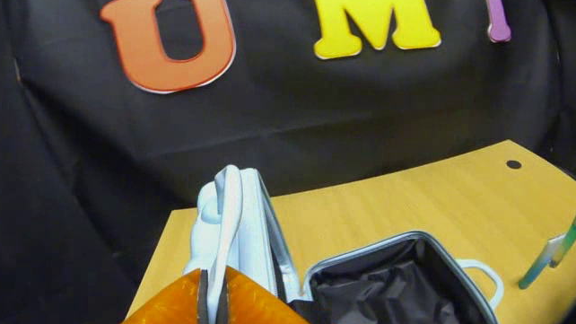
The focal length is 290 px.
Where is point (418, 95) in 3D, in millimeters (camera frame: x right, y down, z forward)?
(345, -183, 670)

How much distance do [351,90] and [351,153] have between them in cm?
17.3

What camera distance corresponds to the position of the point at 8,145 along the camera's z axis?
0.429m

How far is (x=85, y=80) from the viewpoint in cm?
52.2

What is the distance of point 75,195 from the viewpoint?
0.587m

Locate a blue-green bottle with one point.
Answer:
[571, 231]

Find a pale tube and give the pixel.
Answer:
[540,259]

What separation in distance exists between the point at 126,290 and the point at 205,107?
0.644m

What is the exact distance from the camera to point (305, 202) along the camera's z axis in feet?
2.193

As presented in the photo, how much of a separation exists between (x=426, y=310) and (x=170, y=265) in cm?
44.9

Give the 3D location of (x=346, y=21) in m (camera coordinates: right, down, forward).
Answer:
(0.152, -0.350, 0.573)

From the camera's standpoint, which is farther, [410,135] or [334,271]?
[410,135]

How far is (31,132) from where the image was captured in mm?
492

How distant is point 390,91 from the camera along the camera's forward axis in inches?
25.69

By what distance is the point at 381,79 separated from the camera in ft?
2.089

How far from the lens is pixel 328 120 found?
662mm

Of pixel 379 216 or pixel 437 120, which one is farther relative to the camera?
pixel 437 120

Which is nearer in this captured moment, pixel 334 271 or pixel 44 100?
pixel 334 271

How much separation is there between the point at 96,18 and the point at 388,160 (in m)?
0.829

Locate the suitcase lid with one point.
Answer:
[262,226]
